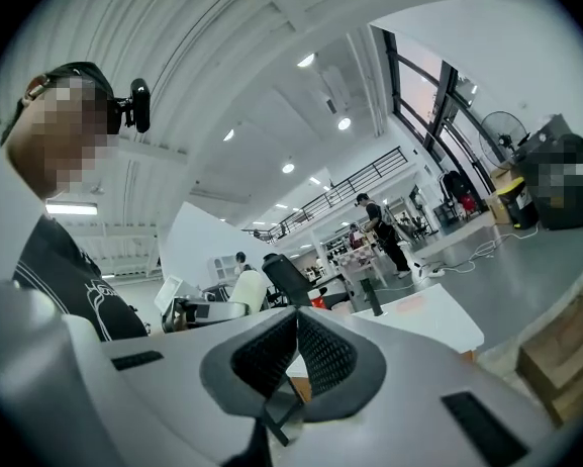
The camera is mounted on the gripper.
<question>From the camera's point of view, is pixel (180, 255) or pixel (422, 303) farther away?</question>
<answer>Pixel (180, 255).</answer>
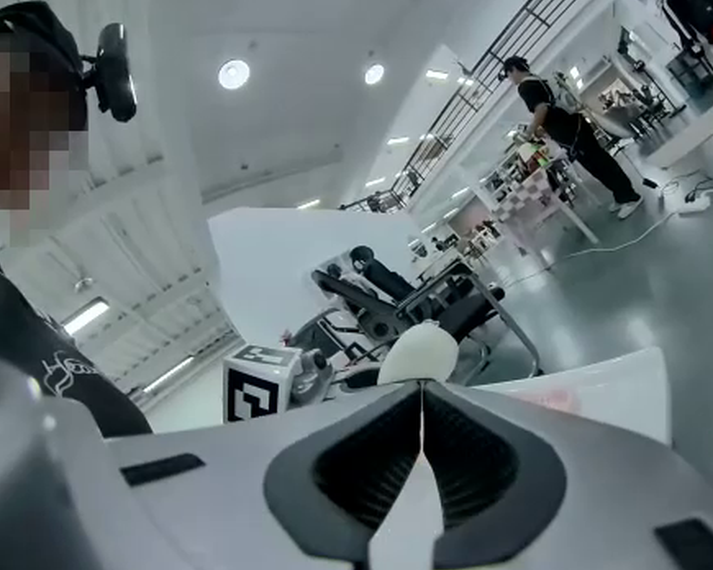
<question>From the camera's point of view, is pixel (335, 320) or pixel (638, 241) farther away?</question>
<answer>Pixel (335, 320).</answer>
